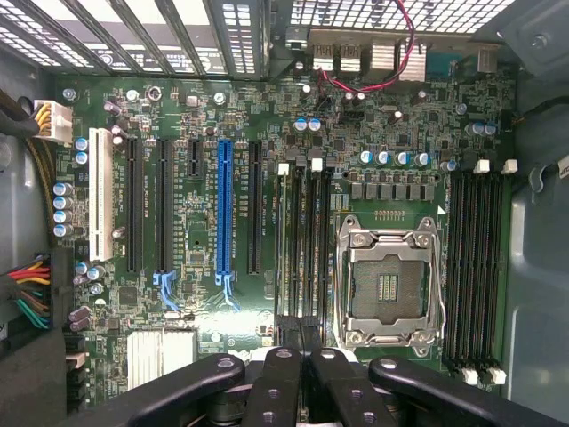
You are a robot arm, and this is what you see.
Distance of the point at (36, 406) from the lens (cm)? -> 19.3 cm
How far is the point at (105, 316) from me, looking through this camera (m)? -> 0.242 m
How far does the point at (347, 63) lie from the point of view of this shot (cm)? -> 22.7 cm
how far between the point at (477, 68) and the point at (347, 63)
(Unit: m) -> 0.084 m
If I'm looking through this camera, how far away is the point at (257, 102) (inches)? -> 9.5 in
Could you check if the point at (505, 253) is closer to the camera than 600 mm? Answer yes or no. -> Yes
